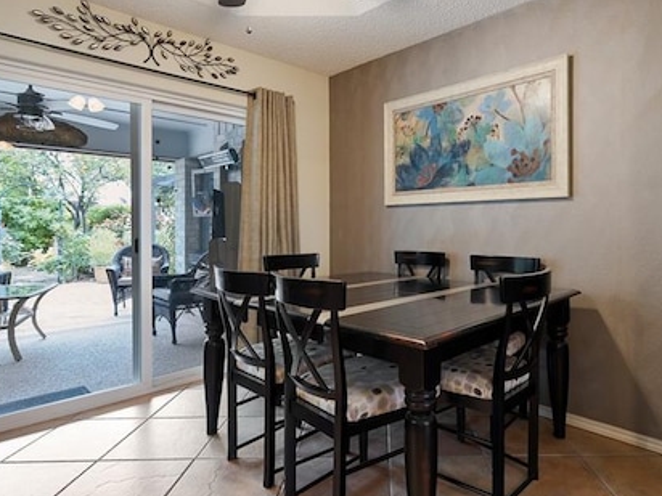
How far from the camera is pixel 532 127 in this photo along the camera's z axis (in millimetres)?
2420

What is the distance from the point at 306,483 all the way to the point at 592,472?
133 centimetres

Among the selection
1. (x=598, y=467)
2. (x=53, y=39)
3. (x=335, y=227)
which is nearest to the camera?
(x=598, y=467)

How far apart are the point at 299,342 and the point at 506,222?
5.55 feet

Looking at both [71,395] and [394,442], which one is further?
[71,395]

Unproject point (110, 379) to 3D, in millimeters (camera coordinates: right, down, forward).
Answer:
(-1552, 946, 3348)

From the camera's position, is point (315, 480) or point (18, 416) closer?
point (315, 480)

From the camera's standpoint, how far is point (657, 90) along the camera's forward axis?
6.21ft

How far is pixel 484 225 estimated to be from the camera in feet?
9.00

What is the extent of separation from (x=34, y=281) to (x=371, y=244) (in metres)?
2.45

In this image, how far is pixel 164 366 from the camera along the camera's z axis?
3576 mm

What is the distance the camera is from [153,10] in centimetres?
290

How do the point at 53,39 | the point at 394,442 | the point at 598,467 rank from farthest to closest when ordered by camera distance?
the point at 53,39, the point at 394,442, the point at 598,467

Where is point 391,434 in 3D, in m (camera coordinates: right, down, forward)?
(0.36, 1.05, 2.39)

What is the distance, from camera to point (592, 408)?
2.23 m

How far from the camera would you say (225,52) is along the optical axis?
343cm

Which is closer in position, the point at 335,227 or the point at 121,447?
the point at 121,447

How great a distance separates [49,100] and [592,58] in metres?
3.39

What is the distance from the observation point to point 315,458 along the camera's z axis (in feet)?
6.76

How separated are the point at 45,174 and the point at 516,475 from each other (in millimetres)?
3423

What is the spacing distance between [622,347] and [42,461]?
3.04 m

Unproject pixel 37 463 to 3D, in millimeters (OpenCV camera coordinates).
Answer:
(-1405, 1053, 2343)

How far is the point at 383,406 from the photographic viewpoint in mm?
1549
